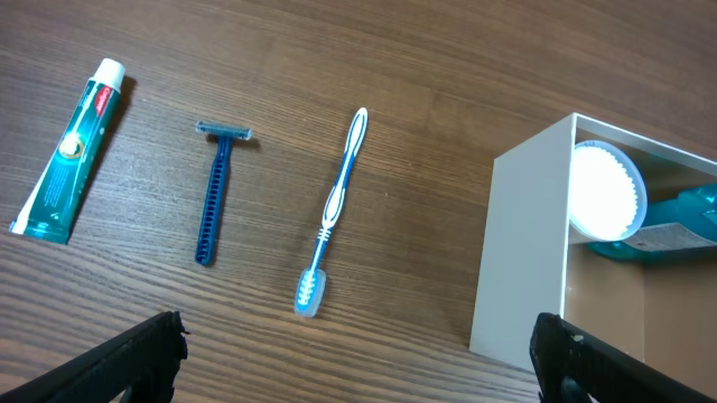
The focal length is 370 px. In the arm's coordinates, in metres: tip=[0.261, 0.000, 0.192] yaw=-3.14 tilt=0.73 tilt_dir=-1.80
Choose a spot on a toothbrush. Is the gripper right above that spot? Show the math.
Toothbrush: pixel (312, 281)
Going straight down, the gripper lands at: (305, 307)
Offset right in the picture ≈ 0.003 m
Offset up in the picture ≈ 0.019 m
Picture right, in the arm's axes = (cos(yaw), sin(yaw)) = (cos(-3.14), sin(-3.14)) = (-1.000, -0.002)
Picture up, in the arm's axes = (-sin(yaw), cos(yaw)) = (0.002, -1.000)
Move = offset right · picture right + offset up · picture up = 0.003 · (-1.000, -0.002) + 0.019 · (0.002, -1.000) = (-0.003, -0.019) m
Goal = tip + move = (0.261, 0.000) + (-0.003, -0.019) = (0.258, -0.019) m
Distance to move = √((-0.003)² + (-0.019)²) = 0.019 m
Lined up (within 0.02 m)? 0.019 < 0.02, so yes
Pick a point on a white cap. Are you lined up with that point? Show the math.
White cap: pixel (108, 76)
Going straight down, the gripper lands at: (305, 307)
Offset right in the picture ≈ -0.161 m
Offset up in the picture ≈ 0.170 m
Picture right, in the arm's axes = (cos(yaw), sin(yaw)) = (cos(-3.14), sin(-3.14)) = (-1.000, -0.002)
Picture up, in the arm's axes = (-sin(yaw), cos(yaw)) = (0.002, -1.000)
Move = offset right · picture right + offset up · picture up = -0.161 · (-1.000, -0.002) + 0.170 · (0.002, -1.000) = (0.161, -0.170) m
Goal = tip + move = (0.261, 0.000) + (0.161, -0.170) = (0.422, -0.170) m
Distance to move = √(0.161² + (-0.170)²) = 0.234 m
Lined up (within 0.02 m)? 0.234 ≥ 0.02, so no
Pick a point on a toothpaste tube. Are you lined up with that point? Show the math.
Toothpaste tube: pixel (46, 217)
Going straight down, the gripper lands at: (305, 307)
Offset right in the picture ≈ -0.188 m
Offset up in the picture ≈ 0.060 m
Picture right, in the arm's axes = (cos(yaw), sin(yaw)) = (cos(-3.14), sin(-3.14)) = (-1.000, -0.002)
Picture up, in the arm's axes = (-sin(yaw), cos(yaw)) = (0.002, -1.000)
Move = offset right · picture right + offset up · picture up = -0.188 · (-1.000, -0.002) + 0.060 · (0.002, -1.000) = (0.188, -0.060) m
Goal = tip + move = (0.261, 0.000) + (0.188, -0.060) = (0.449, -0.060) m
Distance to move = √(0.188² + (-0.060)²) = 0.197 m
Lined up (within 0.02 m)? 0.197 ≥ 0.02, so no
